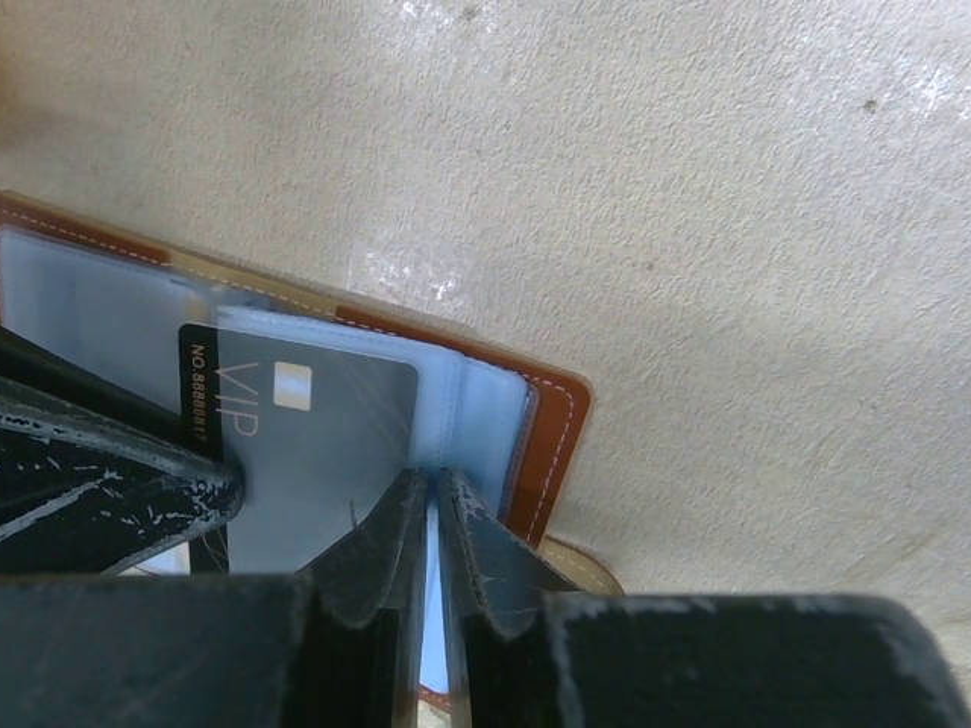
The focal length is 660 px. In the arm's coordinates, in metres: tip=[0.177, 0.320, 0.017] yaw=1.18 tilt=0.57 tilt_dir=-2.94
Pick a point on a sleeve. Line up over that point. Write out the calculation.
Sleeve: at (316, 425)
Spot straight below the gripper: (445, 470)
Offset right in the picture: about -0.028 m
Offset up in the picture: about 0.012 m
Picture right, in the arm's axes = (cos(yaw), sin(yaw)) = (cos(1.18), sin(1.18)) = (0.381, 0.925)
Picture up, in the arm's axes = (-sin(yaw), cos(yaw)) = (-0.925, 0.381)
Move = offset right * picture right + offset up * picture up = -0.028 * (0.381, 0.925) + 0.012 * (-0.925, 0.381) = (-0.022, -0.021) m
Target = tip + move = (0.177, 0.320) + (-0.022, -0.021) = (0.155, 0.299) m
Distance to move = sqrt((-0.022)^2 + (-0.021)^2) = 0.030 m
Lined up to begin with (within 0.02 m)? 0.030 >= 0.02, so no
